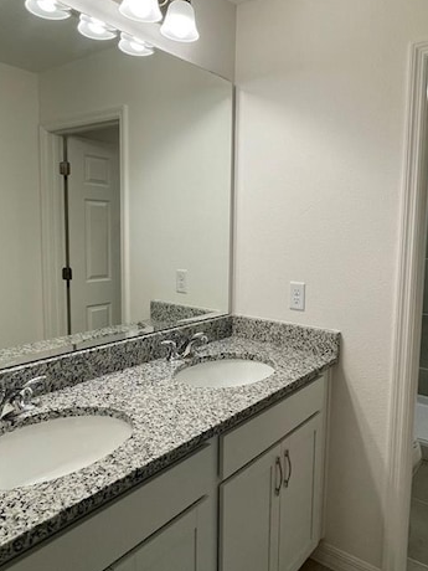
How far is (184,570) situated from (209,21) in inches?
76.0

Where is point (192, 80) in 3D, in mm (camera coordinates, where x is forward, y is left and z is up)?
(1801, 82, 868)

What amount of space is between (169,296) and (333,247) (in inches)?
28.4

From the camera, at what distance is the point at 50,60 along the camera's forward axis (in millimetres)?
1373

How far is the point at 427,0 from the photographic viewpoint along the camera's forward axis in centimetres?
138

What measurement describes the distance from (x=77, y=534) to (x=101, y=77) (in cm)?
137

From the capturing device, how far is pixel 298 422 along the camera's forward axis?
1545 millimetres

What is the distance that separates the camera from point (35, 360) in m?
1.37

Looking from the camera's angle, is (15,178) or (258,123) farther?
(258,123)

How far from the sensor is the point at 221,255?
197cm

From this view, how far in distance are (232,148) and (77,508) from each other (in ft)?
5.02

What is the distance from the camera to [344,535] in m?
1.79

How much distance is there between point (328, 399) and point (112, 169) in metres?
1.24

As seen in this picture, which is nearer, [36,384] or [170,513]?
[170,513]

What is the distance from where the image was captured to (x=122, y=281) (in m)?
1.73

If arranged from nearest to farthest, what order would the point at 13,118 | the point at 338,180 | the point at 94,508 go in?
the point at 94,508, the point at 13,118, the point at 338,180

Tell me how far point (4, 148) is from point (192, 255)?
851 millimetres

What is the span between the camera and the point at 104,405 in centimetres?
129

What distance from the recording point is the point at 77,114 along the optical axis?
1481mm

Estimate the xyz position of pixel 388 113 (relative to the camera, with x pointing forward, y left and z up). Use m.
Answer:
(1.49, -0.64, 0.63)

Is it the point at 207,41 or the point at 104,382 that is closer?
the point at 104,382

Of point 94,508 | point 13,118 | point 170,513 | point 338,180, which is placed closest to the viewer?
point 94,508

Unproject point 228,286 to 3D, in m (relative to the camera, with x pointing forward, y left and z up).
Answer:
(2.01, -0.08, 0.00)
